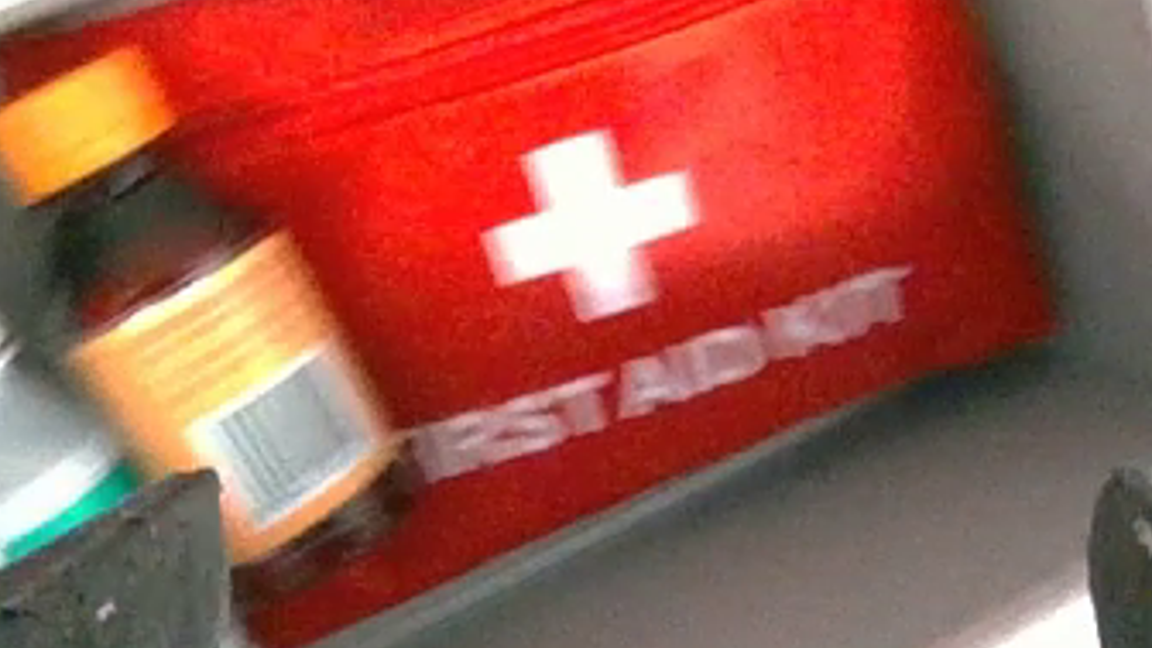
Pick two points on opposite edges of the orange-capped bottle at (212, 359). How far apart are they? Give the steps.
Actual size: about 9.8 cm
Edge pixels: (58, 77), (327, 568)
Size in pixels = sqrt((327 - 58)^2 + (568 - 77)^2) = 560 px
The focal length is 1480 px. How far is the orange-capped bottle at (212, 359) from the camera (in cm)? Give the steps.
Distance = focal length * actual size / size in pixels = 1480 * 9.8 / 560 = 25.9 cm
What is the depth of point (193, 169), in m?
0.268
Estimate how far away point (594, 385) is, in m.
0.301
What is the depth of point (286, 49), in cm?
27.5
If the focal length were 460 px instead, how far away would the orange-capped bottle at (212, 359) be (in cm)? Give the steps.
Distance = focal length * actual size / size in pixels = 460 * 9.8 / 560 = 8.1 cm
